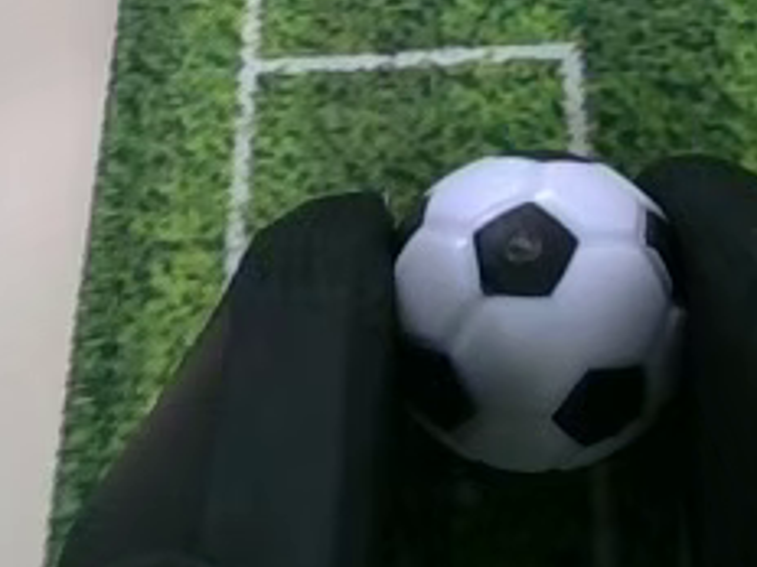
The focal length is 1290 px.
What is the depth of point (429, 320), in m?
0.083
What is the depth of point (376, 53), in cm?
12.2
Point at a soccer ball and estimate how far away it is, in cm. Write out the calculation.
Location: (536, 288)
Edge pixels: (538, 158), (538, 470)
Span in the image = 470 - 158 = 312 px
Real span ~ 2.1 cm
Depth = focal length * real span / span in the image = 1290 * 2.1 / 312 = 8.7 cm
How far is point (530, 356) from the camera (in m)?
0.081
